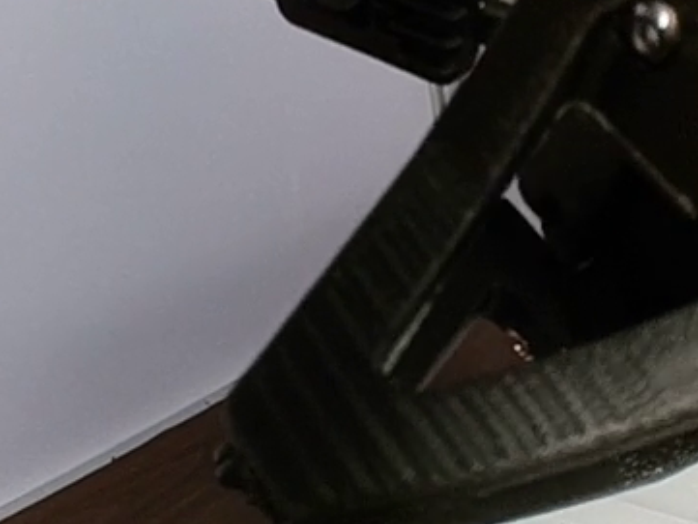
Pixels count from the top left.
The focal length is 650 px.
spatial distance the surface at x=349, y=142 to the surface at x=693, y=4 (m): 0.58
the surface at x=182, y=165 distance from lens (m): 0.53
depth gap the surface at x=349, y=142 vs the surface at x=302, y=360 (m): 0.57
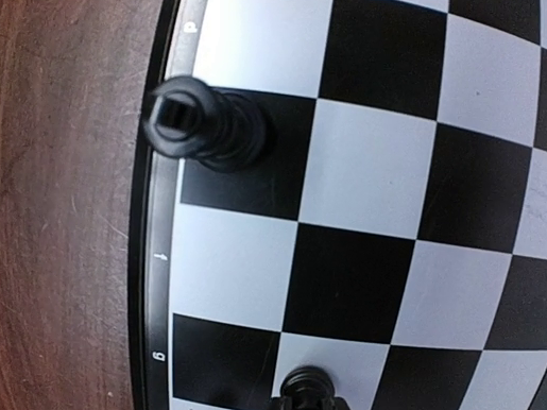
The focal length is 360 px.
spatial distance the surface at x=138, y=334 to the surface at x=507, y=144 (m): 0.12
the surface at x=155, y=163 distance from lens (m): 0.09
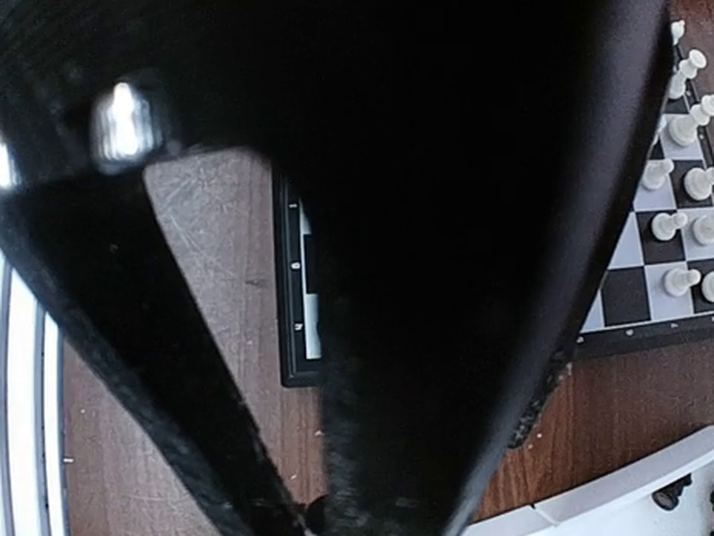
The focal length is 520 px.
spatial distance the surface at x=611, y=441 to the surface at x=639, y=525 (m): 0.06
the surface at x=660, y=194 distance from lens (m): 0.28
